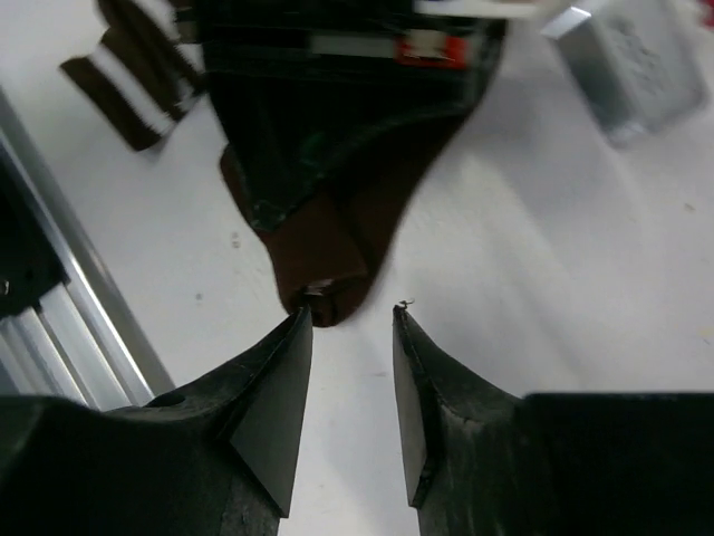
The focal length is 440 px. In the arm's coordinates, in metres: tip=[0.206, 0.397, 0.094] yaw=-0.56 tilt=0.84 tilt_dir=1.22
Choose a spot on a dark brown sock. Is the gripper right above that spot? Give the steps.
Dark brown sock: at (80, 69)
Going straight down, the gripper lands at: (393, 292)
Gap right in the image ≈ -0.177 m
Gap up in the image ≈ 0.124 m
Image right, in the arm's axes = (cos(yaw), sin(yaw)) = (cos(-0.56), sin(-0.56)) = (0.847, -0.531)
Image up, in the arm's axes = (-sin(yaw), cos(yaw)) = (0.531, 0.847)
Move = gap right × image right + gap up × image up = -0.177 × (0.847, -0.531) + 0.124 × (0.531, 0.847) = (-0.084, 0.199) m
New position = tip + move = (0.206, 0.397) + (-0.084, 0.199) = (0.122, 0.596) m
Distance to move = √((-0.084)² + 0.199²) = 0.216 m
Lined up (within 0.02 m)? 0.216 ≥ 0.02, so no
